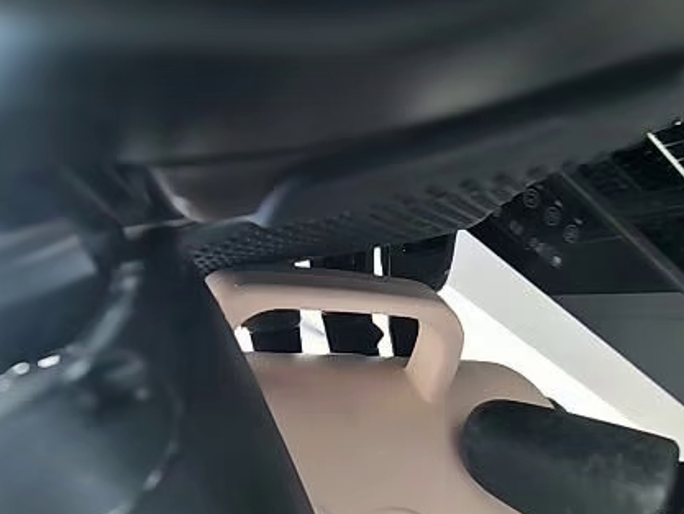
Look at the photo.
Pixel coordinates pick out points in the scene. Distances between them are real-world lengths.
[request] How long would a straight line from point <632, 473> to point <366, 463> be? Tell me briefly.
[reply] Close to 5.1 centimetres.
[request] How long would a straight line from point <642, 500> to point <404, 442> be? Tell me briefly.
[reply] Close to 4.5 centimetres.
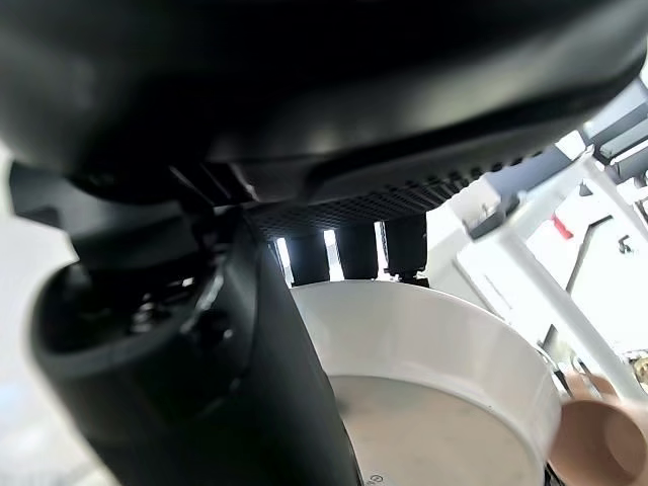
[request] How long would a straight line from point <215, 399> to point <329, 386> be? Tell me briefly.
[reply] Close to 3.5 centimetres.
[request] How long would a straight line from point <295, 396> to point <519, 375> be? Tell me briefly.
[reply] Close to 10.6 centimetres.
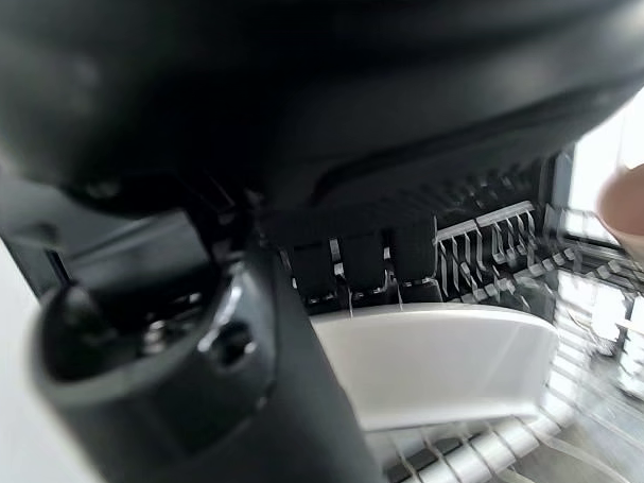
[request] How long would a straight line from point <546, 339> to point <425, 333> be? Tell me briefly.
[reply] Close to 5.6 centimetres.
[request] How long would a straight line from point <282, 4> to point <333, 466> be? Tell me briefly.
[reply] Close to 7.7 centimetres.
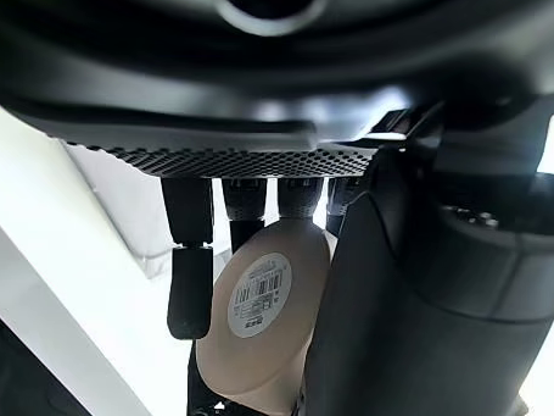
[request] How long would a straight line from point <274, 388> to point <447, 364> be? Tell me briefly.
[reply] Close to 6.1 centimetres.
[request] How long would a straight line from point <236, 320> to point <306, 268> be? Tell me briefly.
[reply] Close to 3.4 centimetres.
